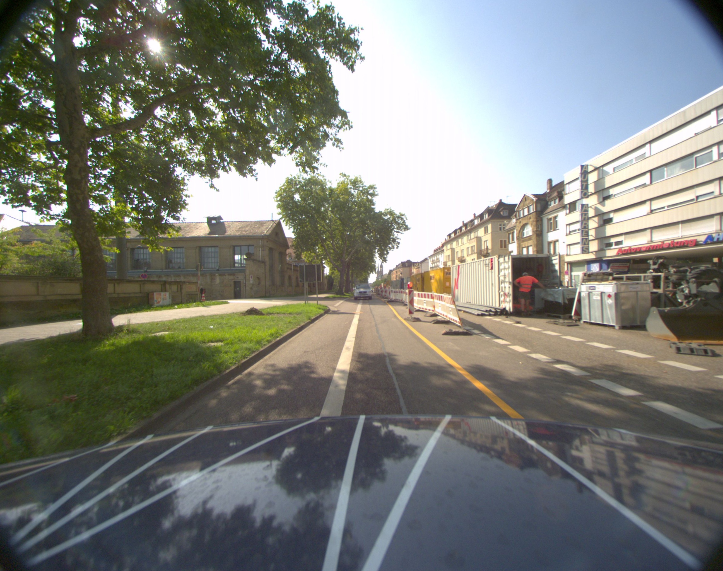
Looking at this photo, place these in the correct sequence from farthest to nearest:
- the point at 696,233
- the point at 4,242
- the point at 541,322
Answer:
the point at 696,233 > the point at 4,242 > the point at 541,322

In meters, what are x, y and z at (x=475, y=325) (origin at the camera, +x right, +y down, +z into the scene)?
(4.14, 1.37, 9.30)

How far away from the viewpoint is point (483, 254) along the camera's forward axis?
5726cm

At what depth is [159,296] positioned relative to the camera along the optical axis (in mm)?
15316

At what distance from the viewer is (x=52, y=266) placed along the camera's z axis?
15.4 metres

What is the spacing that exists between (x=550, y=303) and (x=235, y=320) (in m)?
12.6

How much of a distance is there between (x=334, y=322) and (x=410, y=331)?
4.03 meters

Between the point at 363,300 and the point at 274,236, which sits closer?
the point at 363,300

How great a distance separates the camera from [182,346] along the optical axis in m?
6.37

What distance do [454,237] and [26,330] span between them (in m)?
78.9

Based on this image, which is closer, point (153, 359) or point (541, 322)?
point (153, 359)

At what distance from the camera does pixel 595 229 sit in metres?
30.3

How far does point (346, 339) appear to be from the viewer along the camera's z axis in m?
7.92

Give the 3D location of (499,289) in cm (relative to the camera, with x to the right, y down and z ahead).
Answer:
(616, 5, 1144)

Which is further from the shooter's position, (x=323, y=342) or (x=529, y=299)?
(x=529, y=299)

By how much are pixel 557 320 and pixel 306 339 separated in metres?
9.36

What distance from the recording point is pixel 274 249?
3674 centimetres

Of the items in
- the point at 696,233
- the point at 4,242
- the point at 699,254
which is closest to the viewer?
the point at 4,242

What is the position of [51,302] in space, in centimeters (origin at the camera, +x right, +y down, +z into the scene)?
(-1268, 56, 1034)

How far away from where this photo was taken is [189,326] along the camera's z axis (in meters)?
9.42

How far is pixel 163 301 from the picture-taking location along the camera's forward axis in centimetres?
1554

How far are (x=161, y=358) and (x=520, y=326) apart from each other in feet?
33.1

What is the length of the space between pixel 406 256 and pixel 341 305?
11.2 m
